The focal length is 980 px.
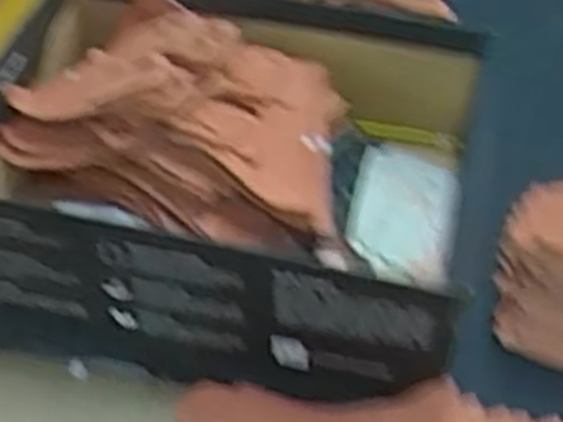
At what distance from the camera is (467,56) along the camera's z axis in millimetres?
693

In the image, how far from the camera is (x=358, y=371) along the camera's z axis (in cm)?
60.2

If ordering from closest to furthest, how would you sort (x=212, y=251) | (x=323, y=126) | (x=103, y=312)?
1. (x=212, y=251)
2. (x=103, y=312)
3. (x=323, y=126)

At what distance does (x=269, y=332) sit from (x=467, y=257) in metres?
0.179

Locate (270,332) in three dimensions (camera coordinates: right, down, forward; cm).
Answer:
(-0.6, 7.3, 59.7)

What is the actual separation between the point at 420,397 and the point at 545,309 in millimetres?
99

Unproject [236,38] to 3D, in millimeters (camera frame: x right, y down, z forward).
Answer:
(-33, -125, 707)

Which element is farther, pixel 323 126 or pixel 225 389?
pixel 323 126

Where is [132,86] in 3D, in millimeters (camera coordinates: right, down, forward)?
(-102, -85, 668)

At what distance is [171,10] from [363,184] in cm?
19.1

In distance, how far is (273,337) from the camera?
601 millimetres

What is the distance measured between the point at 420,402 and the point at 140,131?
0.855 feet

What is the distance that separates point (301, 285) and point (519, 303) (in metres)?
0.159

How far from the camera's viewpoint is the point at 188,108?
0.672 meters

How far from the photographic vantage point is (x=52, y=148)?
68.7 centimetres

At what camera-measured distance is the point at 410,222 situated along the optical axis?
0.701 m

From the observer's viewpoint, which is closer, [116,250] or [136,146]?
[116,250]

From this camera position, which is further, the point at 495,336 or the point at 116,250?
the point at 495,336

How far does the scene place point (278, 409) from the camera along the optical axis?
2.036 feet

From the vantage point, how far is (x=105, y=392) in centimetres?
65.6

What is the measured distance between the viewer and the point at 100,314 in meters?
0.624

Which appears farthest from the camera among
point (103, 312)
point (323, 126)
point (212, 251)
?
point (323, 126)

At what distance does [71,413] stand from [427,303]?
0.260 m
